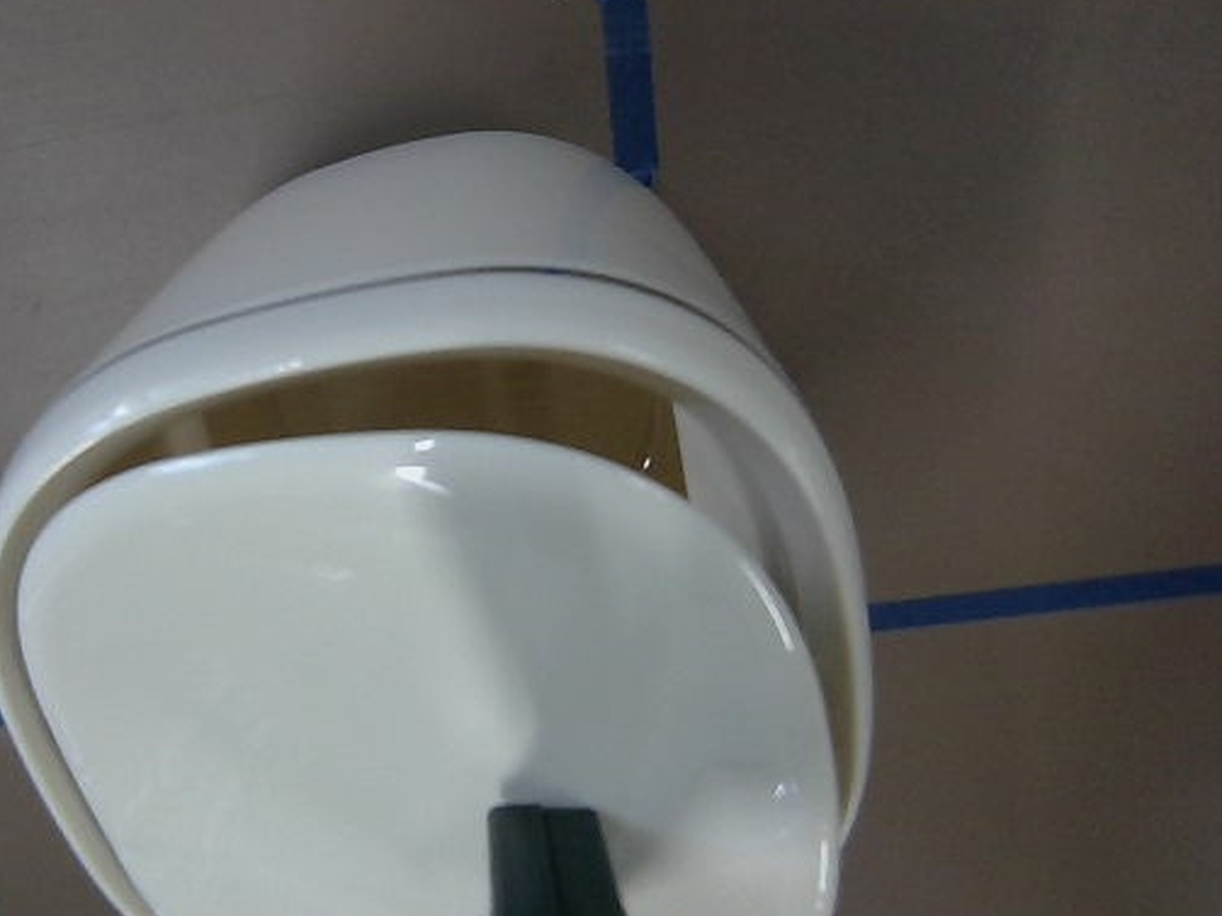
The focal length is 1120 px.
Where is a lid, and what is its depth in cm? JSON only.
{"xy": [304, 652], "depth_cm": 15.3}
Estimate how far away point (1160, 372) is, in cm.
27.9
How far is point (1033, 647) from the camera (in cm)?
32.0
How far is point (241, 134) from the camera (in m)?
0.257
